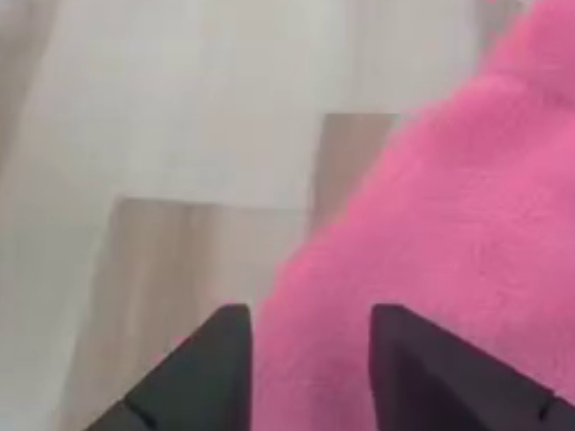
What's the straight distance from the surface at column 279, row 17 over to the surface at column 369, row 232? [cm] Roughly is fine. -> 7
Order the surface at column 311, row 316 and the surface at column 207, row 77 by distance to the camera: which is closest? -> surface at column 311, row 316
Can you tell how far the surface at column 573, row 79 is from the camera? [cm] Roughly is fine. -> 16
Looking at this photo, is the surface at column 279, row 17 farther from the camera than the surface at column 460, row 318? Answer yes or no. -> Yes
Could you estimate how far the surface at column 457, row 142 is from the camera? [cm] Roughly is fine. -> 16
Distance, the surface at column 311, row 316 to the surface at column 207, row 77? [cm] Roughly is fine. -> 7
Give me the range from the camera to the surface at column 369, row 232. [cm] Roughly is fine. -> 15
